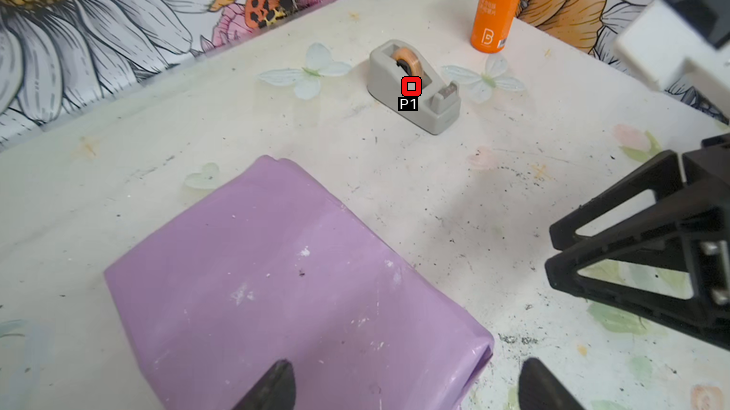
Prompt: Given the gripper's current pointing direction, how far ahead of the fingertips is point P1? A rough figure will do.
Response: Approximately 323 mm

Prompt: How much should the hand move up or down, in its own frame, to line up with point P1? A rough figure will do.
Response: Up: 29 mm

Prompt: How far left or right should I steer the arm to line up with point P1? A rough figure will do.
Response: Right: 8 mm

